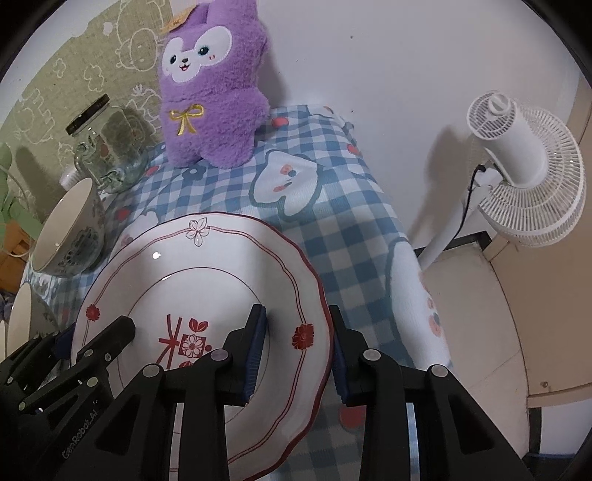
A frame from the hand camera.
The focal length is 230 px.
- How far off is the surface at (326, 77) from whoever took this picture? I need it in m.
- 0.263m
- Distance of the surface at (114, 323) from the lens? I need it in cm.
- 10.8cm
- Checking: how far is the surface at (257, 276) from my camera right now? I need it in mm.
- 136mm
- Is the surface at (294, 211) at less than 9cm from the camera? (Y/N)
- N
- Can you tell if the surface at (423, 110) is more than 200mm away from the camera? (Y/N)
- Y
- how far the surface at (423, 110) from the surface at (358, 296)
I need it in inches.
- 15.8in
